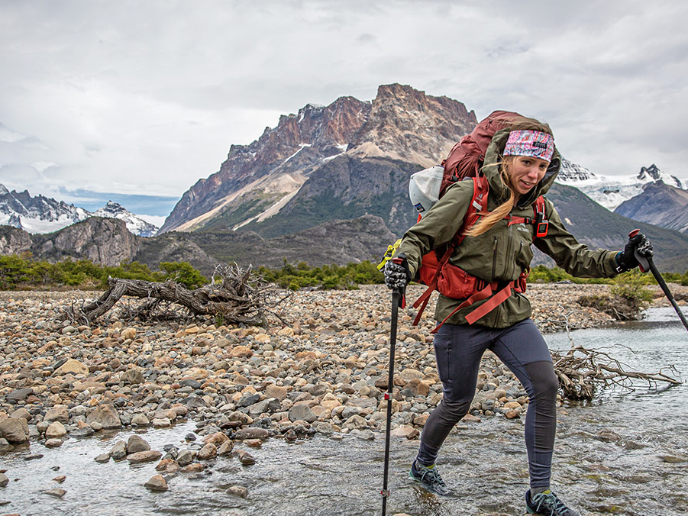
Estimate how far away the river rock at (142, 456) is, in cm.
496.1
